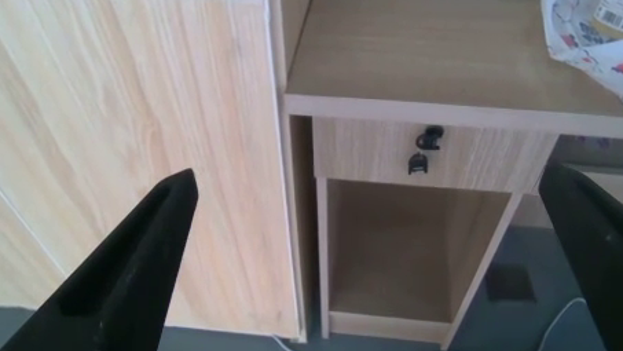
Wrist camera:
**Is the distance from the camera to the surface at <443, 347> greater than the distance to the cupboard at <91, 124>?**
yes

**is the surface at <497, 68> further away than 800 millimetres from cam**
no

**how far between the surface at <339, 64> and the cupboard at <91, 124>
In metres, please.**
about 0.318 metres

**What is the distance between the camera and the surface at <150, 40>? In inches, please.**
about 19.2 inches

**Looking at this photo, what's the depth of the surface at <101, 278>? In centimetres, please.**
about 9.4 centimetres

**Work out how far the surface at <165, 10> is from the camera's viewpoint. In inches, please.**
about 18.2 inches

